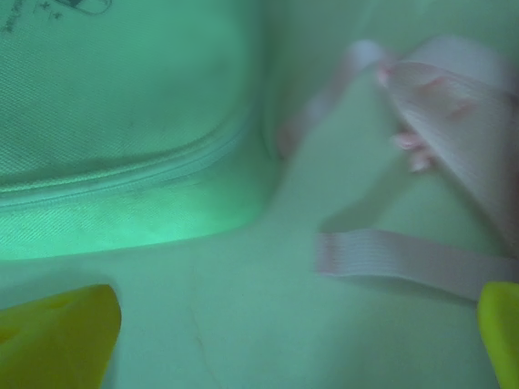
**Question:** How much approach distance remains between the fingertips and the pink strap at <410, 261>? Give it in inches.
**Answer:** roughly 3.5 inches

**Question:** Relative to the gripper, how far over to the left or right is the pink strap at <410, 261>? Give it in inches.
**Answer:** right by 2.5 inches

